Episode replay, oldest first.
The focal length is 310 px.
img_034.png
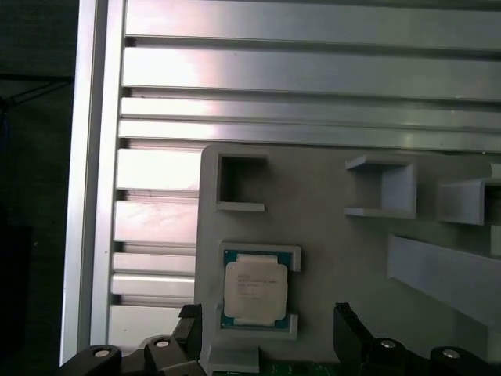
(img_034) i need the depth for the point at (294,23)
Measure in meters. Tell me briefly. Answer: That's 0.24 m.
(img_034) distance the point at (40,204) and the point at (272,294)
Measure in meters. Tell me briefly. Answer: Around 1.16 m, point to point.
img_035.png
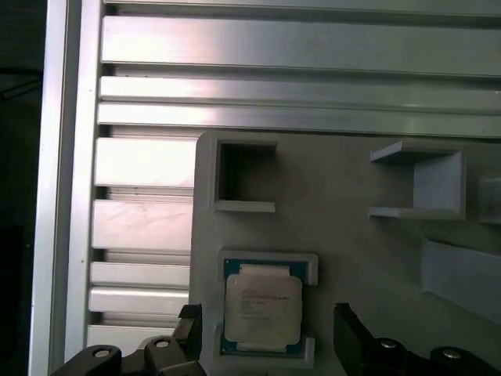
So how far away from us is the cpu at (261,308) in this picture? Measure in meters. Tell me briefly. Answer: 0.17 m from the camera.
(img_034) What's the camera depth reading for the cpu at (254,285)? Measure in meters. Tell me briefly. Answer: 0.21 m or so.
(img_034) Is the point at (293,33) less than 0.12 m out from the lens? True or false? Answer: false
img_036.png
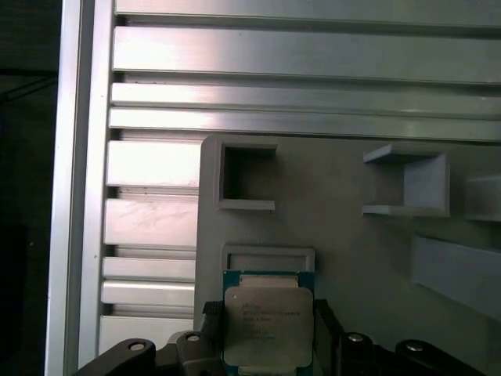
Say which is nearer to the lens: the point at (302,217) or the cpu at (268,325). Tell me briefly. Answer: The cpu at (268,325) is nearer.
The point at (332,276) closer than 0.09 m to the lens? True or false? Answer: false
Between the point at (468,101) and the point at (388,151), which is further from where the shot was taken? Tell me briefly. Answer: Farther: the point at (468,101)
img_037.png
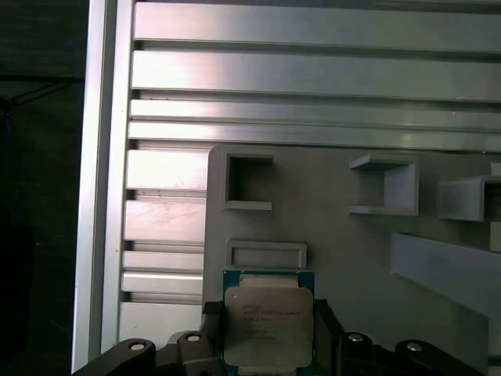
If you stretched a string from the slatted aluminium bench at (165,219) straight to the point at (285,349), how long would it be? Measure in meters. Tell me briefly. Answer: About 0.14 m, straight-line.
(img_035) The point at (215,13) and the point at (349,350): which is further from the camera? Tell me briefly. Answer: The point at (215,13) is more distant.
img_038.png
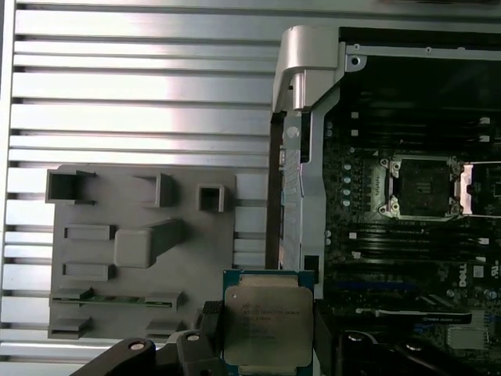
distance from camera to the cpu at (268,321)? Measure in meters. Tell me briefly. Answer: 0.15 m from the camera.
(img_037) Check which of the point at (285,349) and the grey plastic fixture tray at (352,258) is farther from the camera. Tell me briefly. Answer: My answer is the grey plastic fixture tray at (352,258).
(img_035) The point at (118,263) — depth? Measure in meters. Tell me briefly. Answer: I'd estimate 0.20 m.
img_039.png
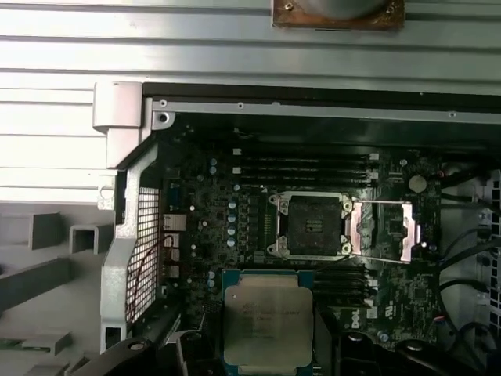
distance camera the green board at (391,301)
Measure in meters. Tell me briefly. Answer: That's 0.34 m.
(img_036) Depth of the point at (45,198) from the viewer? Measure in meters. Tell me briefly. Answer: I'd say 1.07 m.
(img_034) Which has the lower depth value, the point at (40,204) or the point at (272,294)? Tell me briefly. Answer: Going with the point at (272,294).
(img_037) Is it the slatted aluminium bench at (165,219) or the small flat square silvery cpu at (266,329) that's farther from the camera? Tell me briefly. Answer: The slatted aluminium bench lies farther out.
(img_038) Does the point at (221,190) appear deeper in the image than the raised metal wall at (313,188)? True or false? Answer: true
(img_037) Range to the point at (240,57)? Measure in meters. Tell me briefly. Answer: Looks like 0.25 m.
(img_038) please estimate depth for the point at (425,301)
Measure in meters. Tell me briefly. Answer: 0.31 m.
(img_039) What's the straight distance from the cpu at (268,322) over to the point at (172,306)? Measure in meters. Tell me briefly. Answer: Estimated: 0.20 m.
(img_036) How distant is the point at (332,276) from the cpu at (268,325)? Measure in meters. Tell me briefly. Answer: 0.07 m
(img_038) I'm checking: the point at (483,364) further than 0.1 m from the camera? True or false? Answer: true
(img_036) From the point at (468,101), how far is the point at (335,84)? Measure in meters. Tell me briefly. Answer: It's about 0.09 m.
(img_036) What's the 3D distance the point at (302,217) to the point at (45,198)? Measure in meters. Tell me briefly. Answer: That's roughly 1.14 m.
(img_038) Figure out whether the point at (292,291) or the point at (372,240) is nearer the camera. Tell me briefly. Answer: The point at (292,291) is closer.
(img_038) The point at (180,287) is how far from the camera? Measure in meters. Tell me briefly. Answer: I'd estimate 0.37 m.
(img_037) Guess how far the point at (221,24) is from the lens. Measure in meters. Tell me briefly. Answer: Its depth is about 0.25 m.
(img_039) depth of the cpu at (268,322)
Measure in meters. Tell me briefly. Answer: It's about 0.15 m away.
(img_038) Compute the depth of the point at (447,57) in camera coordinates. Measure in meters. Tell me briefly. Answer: 0.21 m.
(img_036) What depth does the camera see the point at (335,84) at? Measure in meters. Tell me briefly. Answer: 0.21 m.
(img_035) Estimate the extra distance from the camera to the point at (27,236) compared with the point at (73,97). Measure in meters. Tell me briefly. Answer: Roughly 0.84 m.
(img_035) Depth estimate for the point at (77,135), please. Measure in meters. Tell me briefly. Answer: Maybe 0.20 m.
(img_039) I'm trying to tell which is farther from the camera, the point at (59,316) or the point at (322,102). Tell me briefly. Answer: The farther one is the point at (59,316).
